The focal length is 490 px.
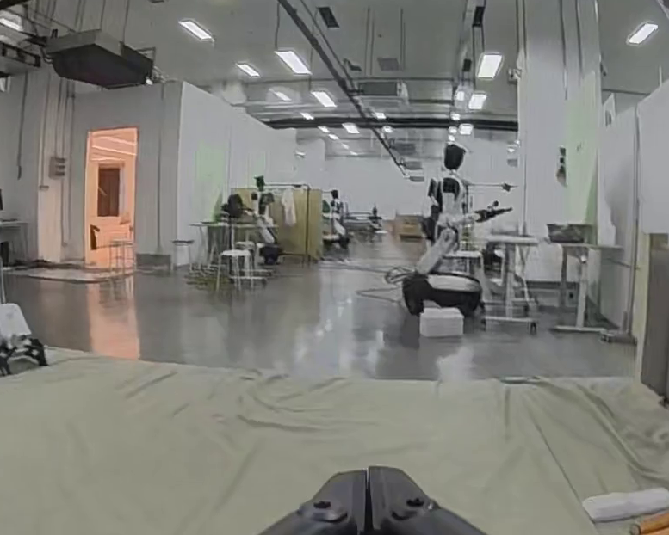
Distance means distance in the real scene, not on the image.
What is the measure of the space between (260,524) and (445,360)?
2619 mm

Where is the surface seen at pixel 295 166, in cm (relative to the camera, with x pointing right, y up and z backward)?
(-63.1, 161.6, -772.0)

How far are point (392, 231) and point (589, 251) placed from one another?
345.0cm

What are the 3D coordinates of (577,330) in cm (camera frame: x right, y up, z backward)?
(196.4, -52.2, -362.8)

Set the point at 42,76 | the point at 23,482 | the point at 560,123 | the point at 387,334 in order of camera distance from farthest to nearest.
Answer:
the point at 42,76
the point at 560,123
the point at 387,334
the point at 23,482

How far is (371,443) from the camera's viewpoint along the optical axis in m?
0.857

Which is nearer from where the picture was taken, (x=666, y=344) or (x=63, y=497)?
(x=63, y=497)

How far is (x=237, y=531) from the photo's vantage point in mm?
580

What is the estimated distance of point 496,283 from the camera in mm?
4852

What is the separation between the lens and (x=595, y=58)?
541.3cm

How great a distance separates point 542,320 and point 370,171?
4088mm

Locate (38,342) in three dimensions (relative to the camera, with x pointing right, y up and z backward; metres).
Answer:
(-0.857, -0.216, -1.246)

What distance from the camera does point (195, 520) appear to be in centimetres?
60.0

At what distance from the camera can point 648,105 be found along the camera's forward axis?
277.8 cm

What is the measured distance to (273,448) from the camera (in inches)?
32.91

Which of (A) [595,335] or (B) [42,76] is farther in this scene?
(B) [42,76]

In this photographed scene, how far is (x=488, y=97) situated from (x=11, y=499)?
784.9cm

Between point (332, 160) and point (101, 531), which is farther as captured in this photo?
point (332, 160)

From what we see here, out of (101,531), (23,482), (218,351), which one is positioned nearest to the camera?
(101,531)

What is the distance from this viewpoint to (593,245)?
353.2 cm

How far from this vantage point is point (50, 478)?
2.155ft

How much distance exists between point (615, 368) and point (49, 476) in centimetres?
302.2

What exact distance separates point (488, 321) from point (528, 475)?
11.487 feet
